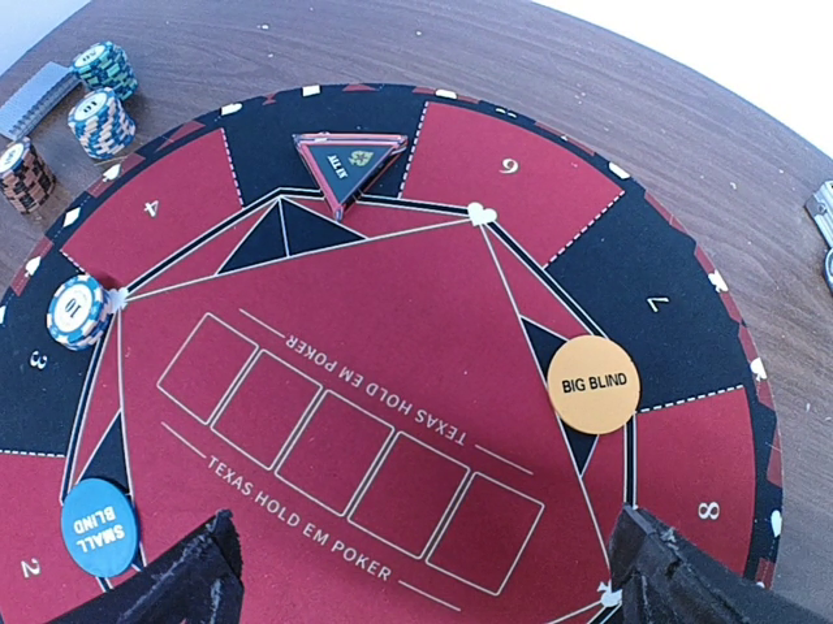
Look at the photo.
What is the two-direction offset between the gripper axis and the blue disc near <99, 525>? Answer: 15.4 centimeters left / 6.7 centimeters down.
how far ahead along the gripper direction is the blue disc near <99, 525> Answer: ~3.5 centimeters.
